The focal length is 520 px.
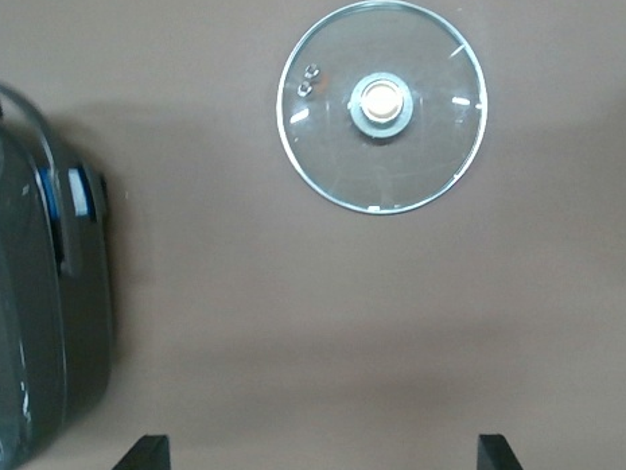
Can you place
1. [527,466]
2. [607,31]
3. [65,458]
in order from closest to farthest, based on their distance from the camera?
1. [607,31]
2. [527,466]
3. [65,458]

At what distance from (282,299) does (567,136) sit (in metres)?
0.385

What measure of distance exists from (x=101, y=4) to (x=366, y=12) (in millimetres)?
302

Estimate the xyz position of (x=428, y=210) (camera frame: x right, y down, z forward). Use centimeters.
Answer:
(13.6, -2.8, 60.4)

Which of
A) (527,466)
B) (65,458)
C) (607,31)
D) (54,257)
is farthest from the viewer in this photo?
(65,458)

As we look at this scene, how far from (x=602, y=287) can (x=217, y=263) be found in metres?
0.460

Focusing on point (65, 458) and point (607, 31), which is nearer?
point (607, 31)

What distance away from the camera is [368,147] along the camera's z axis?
60.5cm

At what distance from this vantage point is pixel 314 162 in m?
0.612

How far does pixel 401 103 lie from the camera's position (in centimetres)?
56.7

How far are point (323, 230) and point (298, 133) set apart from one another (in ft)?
0.381

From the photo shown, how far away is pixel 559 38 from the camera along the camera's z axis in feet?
1.886

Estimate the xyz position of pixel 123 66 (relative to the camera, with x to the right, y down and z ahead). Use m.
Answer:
(-0.217, -0.193, 0.624)

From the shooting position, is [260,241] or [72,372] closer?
[72,372]

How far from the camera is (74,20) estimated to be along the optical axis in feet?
2.049

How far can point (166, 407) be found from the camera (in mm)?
653

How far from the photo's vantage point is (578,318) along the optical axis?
596 millimetres

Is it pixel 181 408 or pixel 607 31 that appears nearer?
pixel 607 31

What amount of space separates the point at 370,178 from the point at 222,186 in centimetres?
17.4

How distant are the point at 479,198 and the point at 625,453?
0.366 m

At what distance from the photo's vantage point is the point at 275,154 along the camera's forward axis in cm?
61.6

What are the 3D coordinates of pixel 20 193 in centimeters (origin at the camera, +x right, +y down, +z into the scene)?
(-25.7, -3.7, 48.4)

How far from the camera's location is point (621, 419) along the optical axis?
1.969 feet
